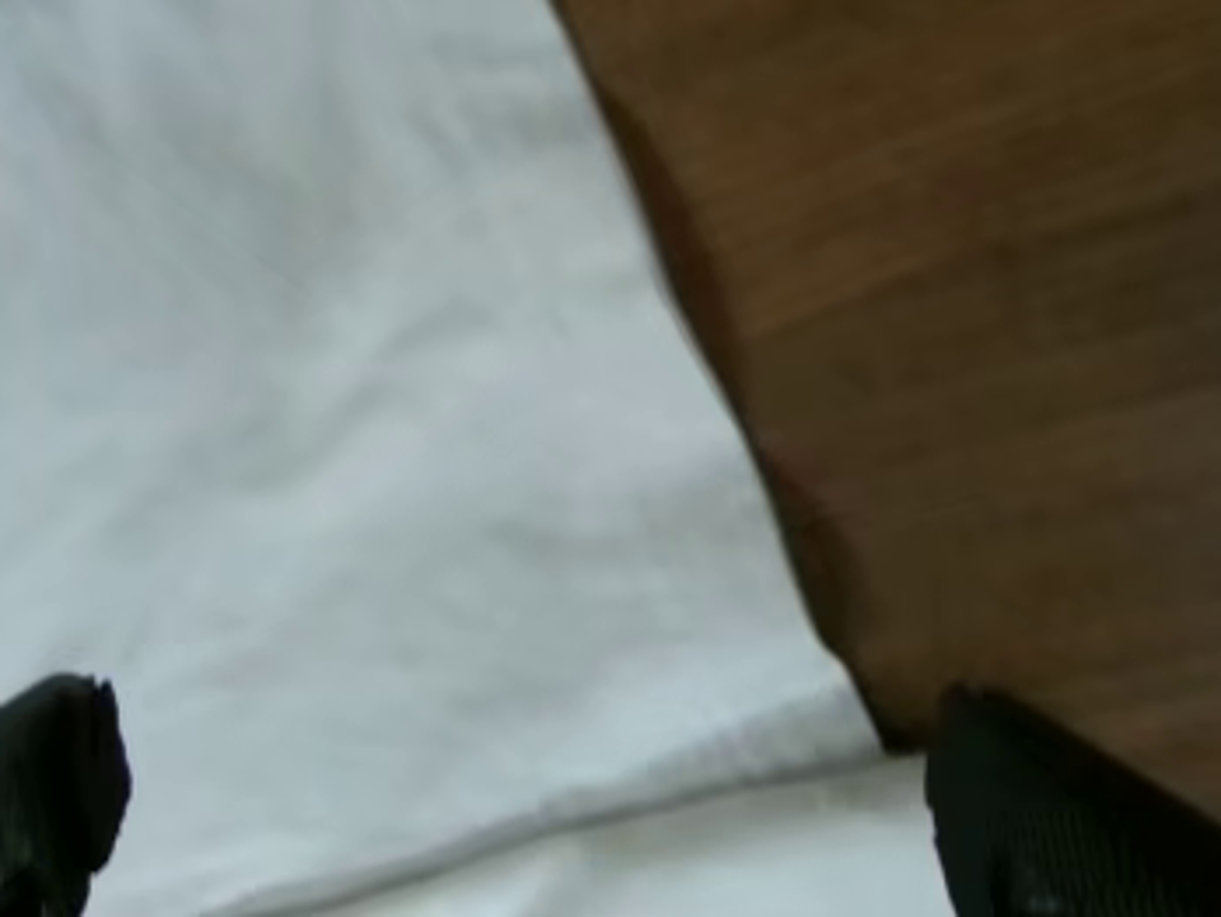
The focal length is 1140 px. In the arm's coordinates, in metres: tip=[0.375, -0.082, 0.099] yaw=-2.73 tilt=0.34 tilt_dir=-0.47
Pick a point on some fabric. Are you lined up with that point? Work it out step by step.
Fabric: at (50, 320)
Going straight down, the gripper lands at: (666, 415)
Error right in the picture: about -0.125 m
Error up in the picture: about 0.012 m
Picture right, in the arm's axes = (cos(yaw), sin(yaw)) = (cos(-2.73), sin(-2.73)) = (-0.916, -0.400)
Picture up, in the arm's axes = (-sin(yaw), cos(yaw)) = (0.400, -0.916)
Move = error right * picture right + error up * picture up = -0.125 * (-0.916, -0.400) + 0.012 * (0.400, -0.916) = (0.119, 0.039) m
Goal = tip + move = (0.375, -0.082) + (0.119, 0.039) = (0.494, -0.043) m
Distance to move = sqrt(0.119^2 + 0.039^2) = 0.125 m
Lined up (within 0.02 m)? 0.125 >= 0.02, so no
